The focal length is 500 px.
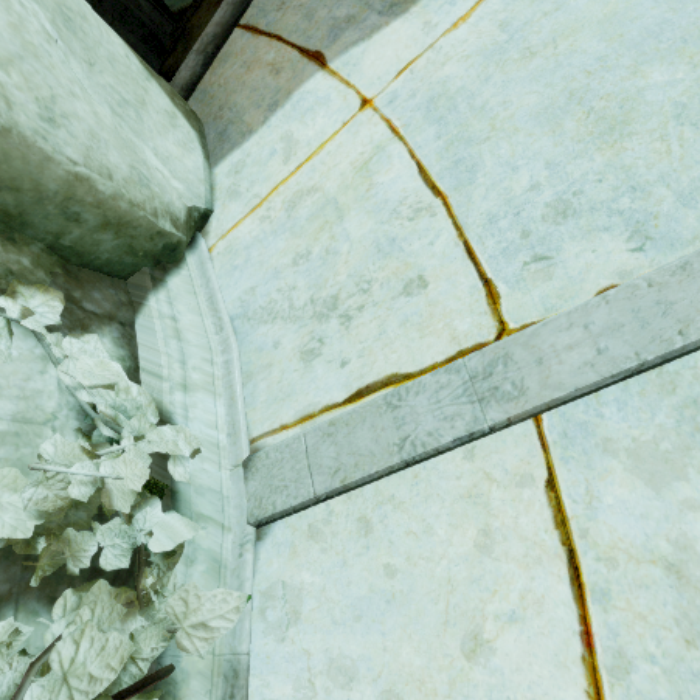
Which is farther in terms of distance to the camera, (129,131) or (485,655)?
(129,131)

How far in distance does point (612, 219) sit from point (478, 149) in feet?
1.88

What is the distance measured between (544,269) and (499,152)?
1.66 ft

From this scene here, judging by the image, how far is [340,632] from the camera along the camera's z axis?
1484 mm

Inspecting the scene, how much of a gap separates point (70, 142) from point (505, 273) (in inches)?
58.7

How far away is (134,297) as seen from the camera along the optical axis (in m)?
2.22

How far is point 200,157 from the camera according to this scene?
2.53m

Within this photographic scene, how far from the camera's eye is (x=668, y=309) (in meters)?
1.22

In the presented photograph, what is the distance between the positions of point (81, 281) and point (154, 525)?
39.0 inches

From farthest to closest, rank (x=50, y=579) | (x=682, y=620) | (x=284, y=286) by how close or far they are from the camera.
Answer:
(x=284, y=286), (x=50, y=579), (x=682, y=620)

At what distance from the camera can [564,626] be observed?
119 cm

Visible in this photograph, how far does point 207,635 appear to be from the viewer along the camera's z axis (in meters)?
1.55

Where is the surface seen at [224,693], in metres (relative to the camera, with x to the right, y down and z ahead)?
(-0.36, 1.00, 1.57)

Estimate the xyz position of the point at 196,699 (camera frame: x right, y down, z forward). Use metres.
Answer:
(-0.44, 1.02, 1.58)

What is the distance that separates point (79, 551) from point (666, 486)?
5.07ft

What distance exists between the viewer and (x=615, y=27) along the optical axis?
62.5 inches

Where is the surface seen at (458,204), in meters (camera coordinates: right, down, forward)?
(0.39, -0.53, 1.71)

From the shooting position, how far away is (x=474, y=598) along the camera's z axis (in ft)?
4.32

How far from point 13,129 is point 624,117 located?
6.11 ft

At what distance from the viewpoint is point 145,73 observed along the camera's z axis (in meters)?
2.37

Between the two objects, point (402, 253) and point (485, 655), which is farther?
point (402, 253)

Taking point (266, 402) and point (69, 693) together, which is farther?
point (266, 402)

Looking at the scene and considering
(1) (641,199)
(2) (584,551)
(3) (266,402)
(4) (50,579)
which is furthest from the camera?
(3) (266,402)
